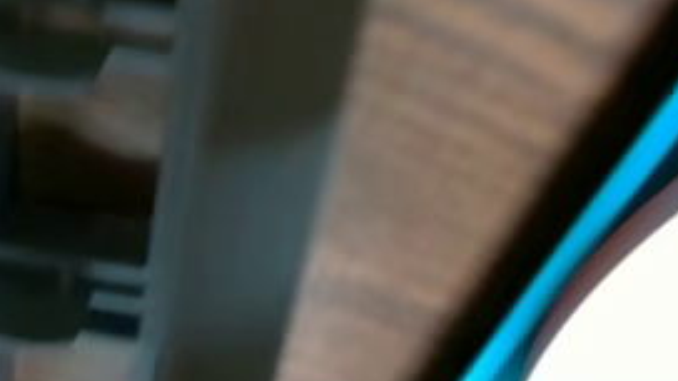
distance from the surface at [621, 197] to the surface at [604, 369] (cm): 5
the surface at [392, 88] ↔ the surface at [148, 48] distance (cm): 5
distance from camera to the surface at [579, 118] (cm): 17
Euclidean the surface at [375, 319]–the surface at [579, 118] (cm): 6
more remote of the surface at [621, 197] and the surface at [375, 319]: surface at [375, 319]
deeper of the surface at [392, 88] and the surface at [148, 48]: surface at [392, 88]
